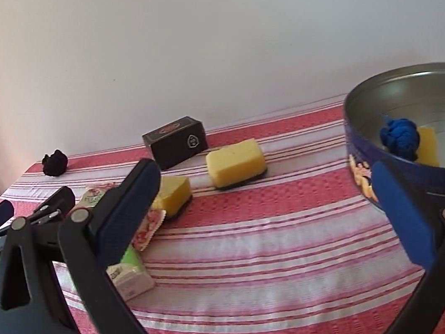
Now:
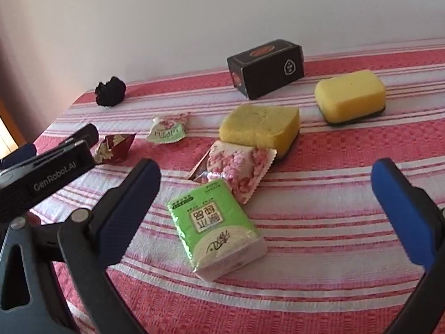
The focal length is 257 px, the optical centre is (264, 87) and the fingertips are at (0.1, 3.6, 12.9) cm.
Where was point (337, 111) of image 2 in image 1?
[219, 177]
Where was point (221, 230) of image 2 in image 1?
[117, 266]
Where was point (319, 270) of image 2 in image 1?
[191, 301]
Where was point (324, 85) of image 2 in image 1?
[211, 156]
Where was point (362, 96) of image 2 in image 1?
[241, 163]
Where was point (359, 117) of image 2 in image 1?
[242, 181]
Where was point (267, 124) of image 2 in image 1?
[159, 190]
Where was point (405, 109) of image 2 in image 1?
[289, 169]
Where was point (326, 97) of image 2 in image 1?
[211, 166]
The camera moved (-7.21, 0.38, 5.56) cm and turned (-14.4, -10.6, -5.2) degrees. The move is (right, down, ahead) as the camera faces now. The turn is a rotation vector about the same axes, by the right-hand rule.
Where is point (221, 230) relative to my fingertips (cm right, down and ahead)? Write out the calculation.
In image 1: (117, 266)
Lens distortion: too large to triangulate
Estimated depth: about 14.0 cm
Right of the camera: about -2.7 cm
Down from the camera: about 8.9 cm
From the fingertips = (right, down, depth) - fingertips = (-2.7, 8.9, 14.0) - (0.1, 3.6, 12.9) = (-2.8, 5.3, 1.1) cm
Would the fingertips close on that exact spot? no
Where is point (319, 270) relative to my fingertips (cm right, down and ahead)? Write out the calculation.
In image 1: (191, 301)
Lens distortion: too large to triangulate
Estimated depth: about 12.7 cm
Right of the camera: about 3.4 cm
Down from the camera: about 11.3 cm
From the fingertips = (right, down, depth) - fingertips = (3.4, 11.3, 12.7) - (0.1, 3.6, 12.9) = (3.3, 7.7, -0.2) cm
Would the fingertips close on that exact spot? no
